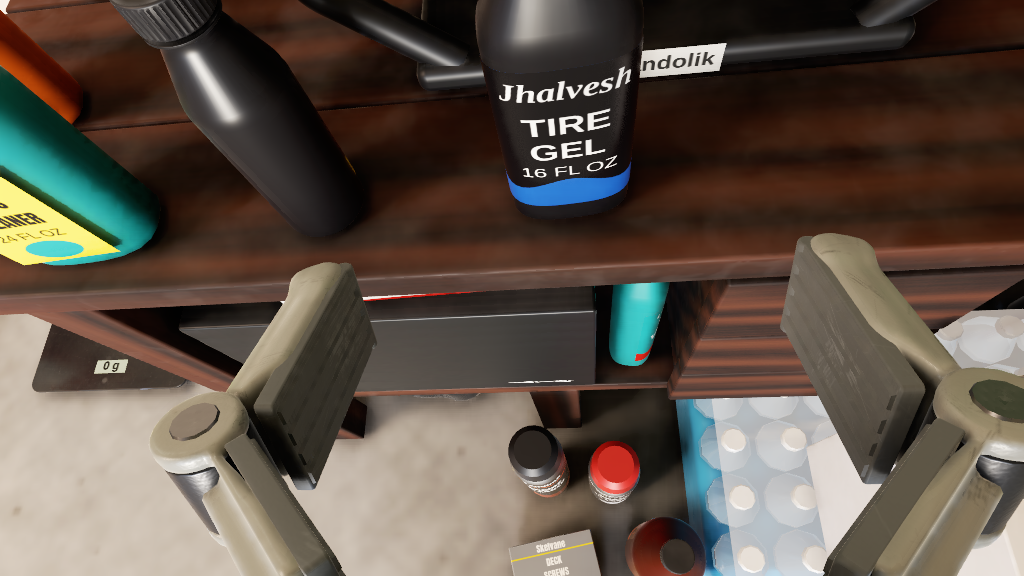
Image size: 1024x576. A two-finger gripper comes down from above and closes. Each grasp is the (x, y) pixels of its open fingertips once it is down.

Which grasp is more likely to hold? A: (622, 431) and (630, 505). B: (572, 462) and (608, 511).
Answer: A

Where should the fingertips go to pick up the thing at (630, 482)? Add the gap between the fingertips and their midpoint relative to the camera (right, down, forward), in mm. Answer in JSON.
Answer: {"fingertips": [[584, 458], [644, 478]], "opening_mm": 77, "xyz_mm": [128, 226, 735]}

